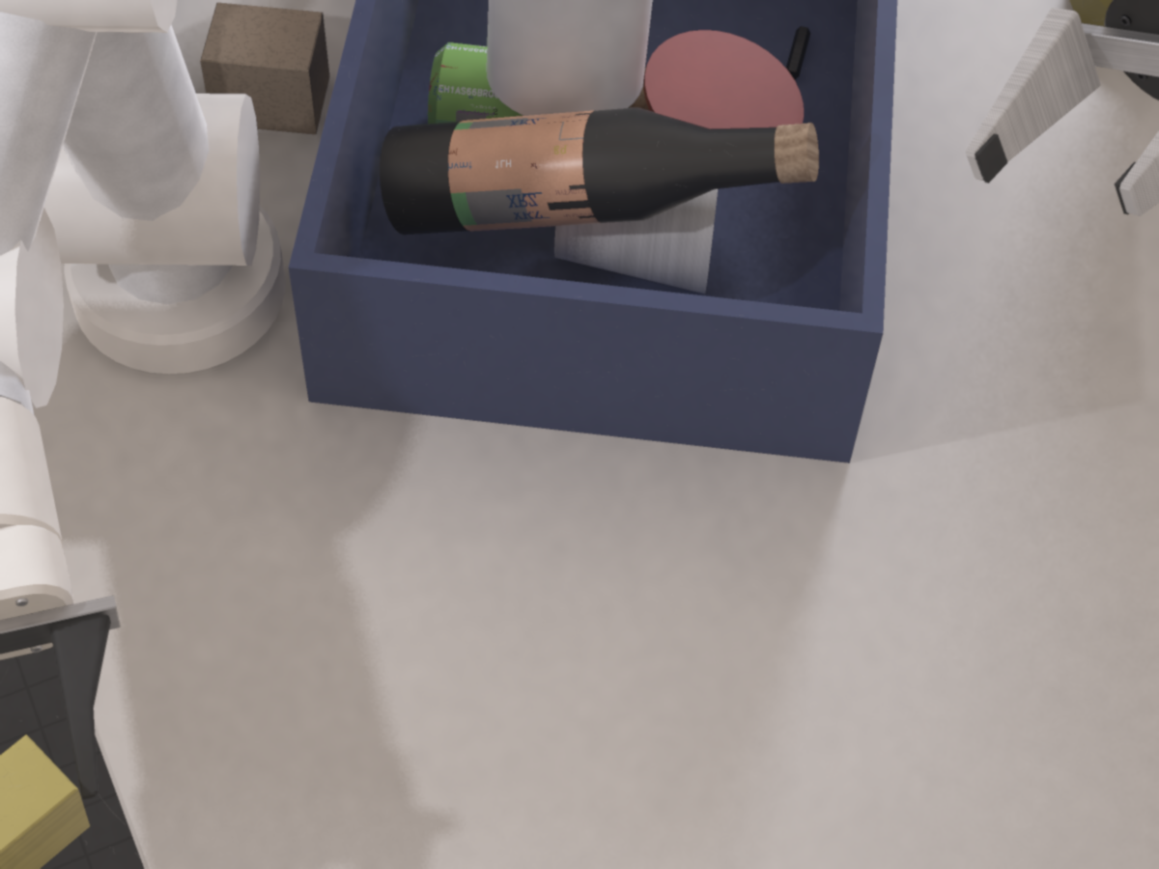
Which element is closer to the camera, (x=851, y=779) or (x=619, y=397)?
(x=851, y=779)

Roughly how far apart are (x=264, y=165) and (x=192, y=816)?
416 millimetres

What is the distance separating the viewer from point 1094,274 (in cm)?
118.2

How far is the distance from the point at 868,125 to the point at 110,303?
0.43 m

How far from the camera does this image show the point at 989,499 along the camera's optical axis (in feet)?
3.59

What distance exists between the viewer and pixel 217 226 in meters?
1.04

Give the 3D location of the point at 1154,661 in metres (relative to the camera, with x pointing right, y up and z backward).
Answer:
(0.297, -0.117, -1.043)

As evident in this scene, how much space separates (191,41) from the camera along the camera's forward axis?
49.84 inches

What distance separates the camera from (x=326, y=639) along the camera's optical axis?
3.401ft

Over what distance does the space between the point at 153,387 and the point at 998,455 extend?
468 millimetres

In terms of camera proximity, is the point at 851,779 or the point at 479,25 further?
the point at 479,25

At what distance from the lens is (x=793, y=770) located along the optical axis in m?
1.00

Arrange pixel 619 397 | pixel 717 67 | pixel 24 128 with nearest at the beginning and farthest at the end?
pixel 24 128 → pixel 619 397 → pixel 717 67

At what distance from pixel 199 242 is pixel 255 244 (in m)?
0.06

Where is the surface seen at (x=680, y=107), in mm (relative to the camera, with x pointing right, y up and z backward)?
(57, 184, -1136)

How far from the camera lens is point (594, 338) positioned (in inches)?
40.82

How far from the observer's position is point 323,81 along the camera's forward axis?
4.032ft
